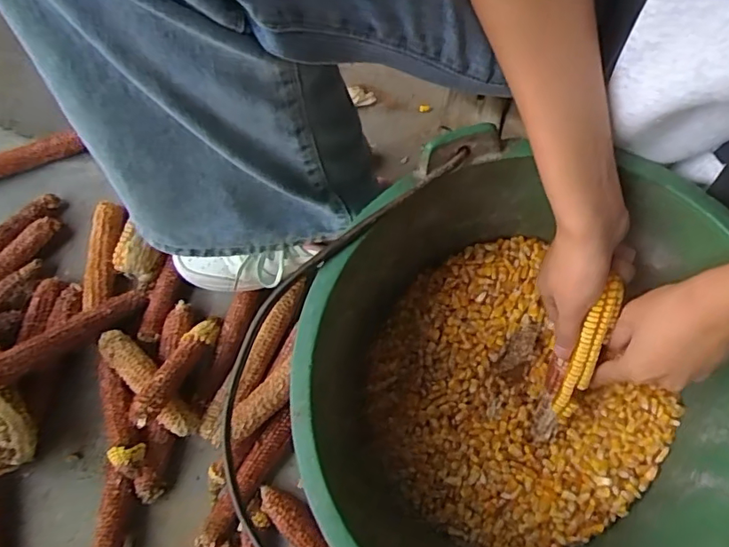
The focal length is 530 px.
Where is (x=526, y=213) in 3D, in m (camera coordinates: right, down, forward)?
(0.133, -0.049, 0.425)

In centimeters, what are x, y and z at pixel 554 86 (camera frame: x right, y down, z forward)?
(11.1, -10.9, 30.2)

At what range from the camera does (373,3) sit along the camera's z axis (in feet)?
0.896

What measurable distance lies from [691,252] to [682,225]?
21 mm

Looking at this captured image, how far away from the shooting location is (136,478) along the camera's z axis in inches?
20.80

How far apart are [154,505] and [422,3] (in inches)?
20.54

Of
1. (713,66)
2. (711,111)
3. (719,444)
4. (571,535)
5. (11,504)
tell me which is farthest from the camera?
(11,504)

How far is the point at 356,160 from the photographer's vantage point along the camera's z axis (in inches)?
16.39

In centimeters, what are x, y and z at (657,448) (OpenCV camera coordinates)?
(23.5, 14.0, 40.6)

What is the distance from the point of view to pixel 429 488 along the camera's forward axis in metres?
0.429

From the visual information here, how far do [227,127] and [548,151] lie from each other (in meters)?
0.196

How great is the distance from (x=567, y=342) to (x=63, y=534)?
52.7 centimetres

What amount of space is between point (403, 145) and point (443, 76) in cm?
30.4

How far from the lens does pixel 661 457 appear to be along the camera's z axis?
40.3cm

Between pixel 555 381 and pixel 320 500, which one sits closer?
pixel 320 500

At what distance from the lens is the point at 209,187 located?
0.400 m

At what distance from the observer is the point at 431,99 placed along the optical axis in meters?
0.655

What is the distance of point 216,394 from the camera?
0.545 metres

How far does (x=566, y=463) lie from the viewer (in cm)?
42.3

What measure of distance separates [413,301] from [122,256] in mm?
327

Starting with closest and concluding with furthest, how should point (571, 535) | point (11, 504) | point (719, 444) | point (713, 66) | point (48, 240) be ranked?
point (713, 66) → point (719, 444) → point (571, 535) → point (11, 504) → point (48, 240)

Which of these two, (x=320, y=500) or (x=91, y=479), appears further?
(x=91, y=479)

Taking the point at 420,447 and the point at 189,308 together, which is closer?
the point at 420,447
